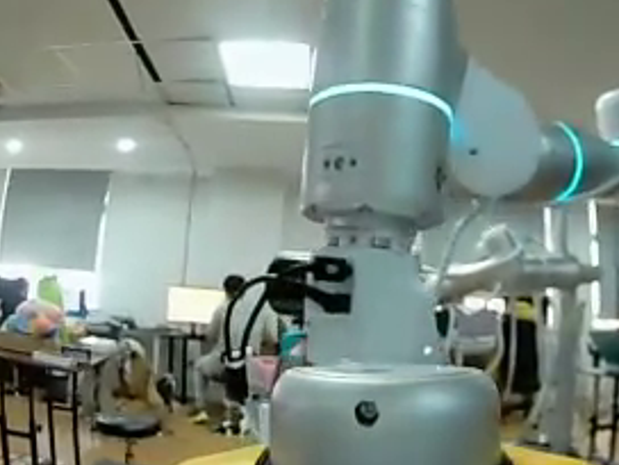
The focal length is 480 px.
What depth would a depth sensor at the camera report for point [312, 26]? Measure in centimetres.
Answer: ~275 cm
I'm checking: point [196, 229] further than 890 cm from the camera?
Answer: no
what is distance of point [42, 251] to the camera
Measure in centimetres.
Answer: ~447 cm
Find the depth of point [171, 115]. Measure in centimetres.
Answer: ~386 cm
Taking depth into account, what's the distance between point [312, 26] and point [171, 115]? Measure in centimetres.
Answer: ~163 cm
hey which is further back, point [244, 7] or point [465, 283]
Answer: point [244, 7]
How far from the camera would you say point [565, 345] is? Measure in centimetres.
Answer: ~192 cm
